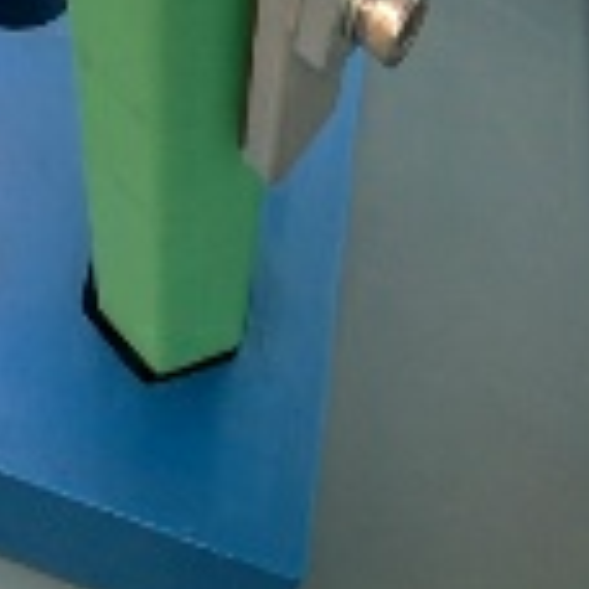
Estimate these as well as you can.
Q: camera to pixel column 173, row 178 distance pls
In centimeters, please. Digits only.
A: 13.5
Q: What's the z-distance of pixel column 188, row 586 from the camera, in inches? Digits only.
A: 7.7
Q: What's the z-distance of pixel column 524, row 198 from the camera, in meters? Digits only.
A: 0.300
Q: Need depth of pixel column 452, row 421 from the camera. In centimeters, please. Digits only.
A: 25.9
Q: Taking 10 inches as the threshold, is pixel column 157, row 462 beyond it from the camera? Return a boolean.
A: False
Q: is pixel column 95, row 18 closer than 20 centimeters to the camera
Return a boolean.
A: True
